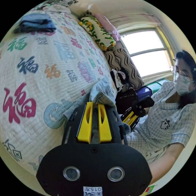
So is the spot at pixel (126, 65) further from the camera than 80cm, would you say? Yes
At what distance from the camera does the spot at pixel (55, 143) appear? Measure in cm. 12.8cm
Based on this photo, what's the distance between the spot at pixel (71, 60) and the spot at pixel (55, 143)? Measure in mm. 374mm
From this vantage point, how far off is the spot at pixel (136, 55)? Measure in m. 1.335m
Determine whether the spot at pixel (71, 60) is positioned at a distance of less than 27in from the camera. Yes
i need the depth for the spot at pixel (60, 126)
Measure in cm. 16.9cm
